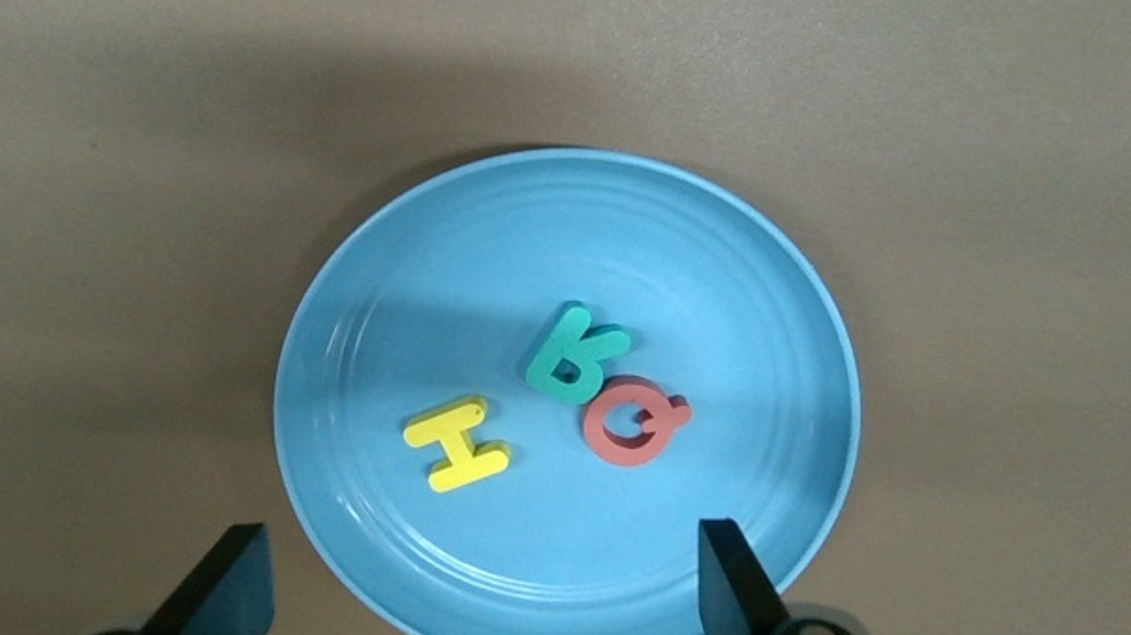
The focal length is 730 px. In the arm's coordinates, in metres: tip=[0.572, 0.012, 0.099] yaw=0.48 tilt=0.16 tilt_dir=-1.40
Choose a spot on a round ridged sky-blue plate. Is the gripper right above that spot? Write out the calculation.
Round ridged sky-blue plate: pixel (361, 374)
Going straight down, the gripper lands at: (513, 361)
Gap right in the image ≈ -0.054 m
Gap up in the image ≈ -0.004 m
Image right, in the arm's axes = (cos(yaw), sin(yaw)) = (cos(0.48), sin(0.48)) = (0.887, 0.462)
Image up, in the arm's axes = (-sin(yaw), cos(yaw)) = (-0.462, 0.887)
Move = gap right × image right + gap up × image up = -0.054 × (0.887, 0.462) + (-0.004) × (-0.462, 0.887) = (-0.046, -0.028) m
New position = tip + move = (0.572, 0.012) + (-0.046, -0.028) = (0.526, -0.016) m
Distance to move = √((-0.046)² + (-0.028)²) = 0.054 m
Lined up (within 0.02 m)? 0.054 ≥ 0.02, so no
